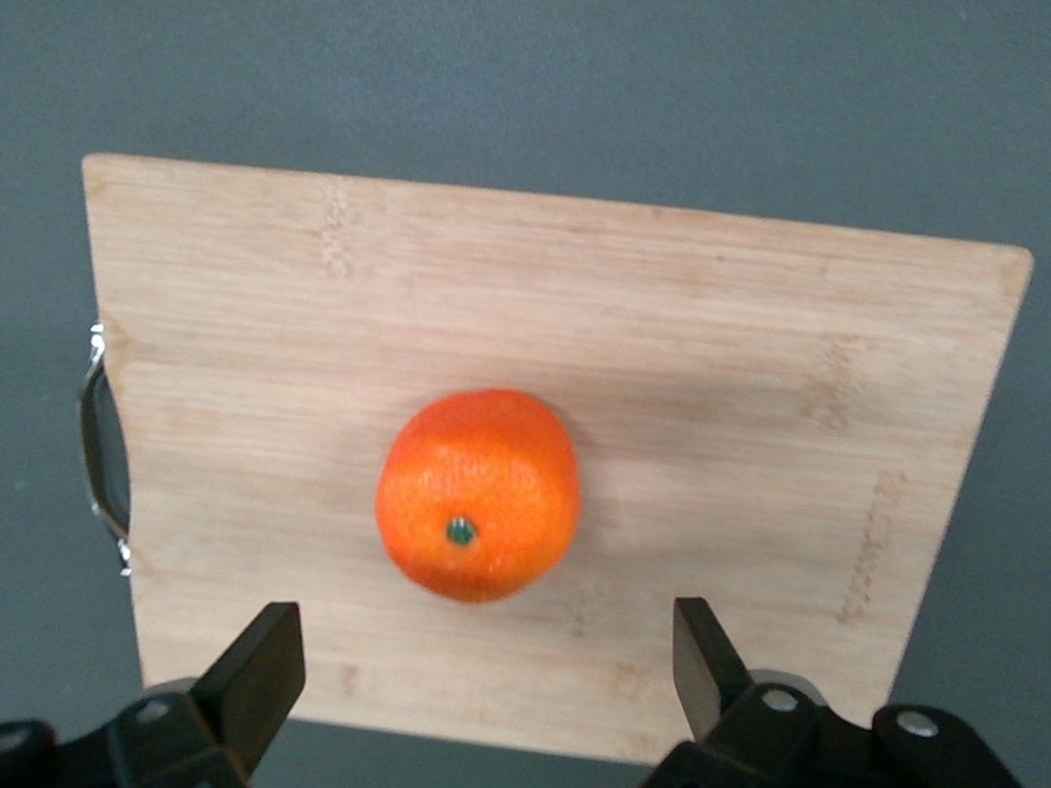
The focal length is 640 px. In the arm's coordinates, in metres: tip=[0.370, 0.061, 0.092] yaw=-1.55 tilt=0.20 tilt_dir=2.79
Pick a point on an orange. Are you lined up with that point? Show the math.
Orange: pixel (480, 514)
Going straight down, the gripper lands at: (505, 569)
Error right in the picture ~ -0.007 m
Error up in the picture ~ 0.019 m
Picture right, in the arm's axes = (cos(yaw), sin(yaw)) = (cos(-1.55), sin(-1.55)) = (0.021, -1.000)
Picture up, in the arm's axes = (-sin(yaw), cos(yaw)) = (1.000, 0.021)
Move = error right * picture right + error up * picture up = -0.007 * (0.021, -1.000) + 0.019 * (1.000, 0.021) = (0.019, 0.007) m
Goal = tip + move = (0.370, 0.061) + (0.019, 0.007) = (0.389, 0.068) m
Distance to move = sqrt(0.019**2 + 0.007**2) = 0.02025 m
Lined up (within 0.02 m)? 0.02025 >= 0.02, so no
